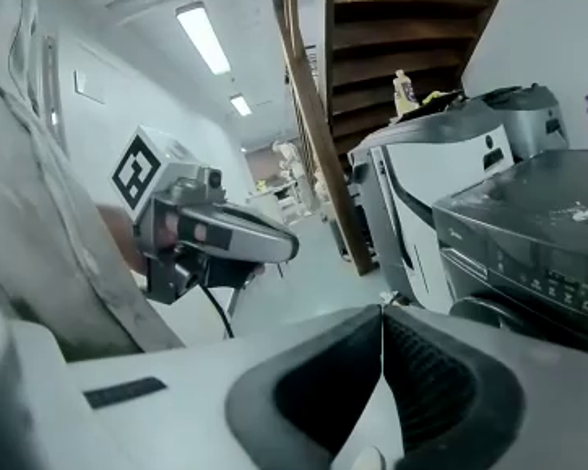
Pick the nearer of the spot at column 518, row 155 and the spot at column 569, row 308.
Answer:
the spot at column 569, row 308
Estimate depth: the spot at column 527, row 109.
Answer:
771 millimeters
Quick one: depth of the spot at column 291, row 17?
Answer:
1332 millimeters
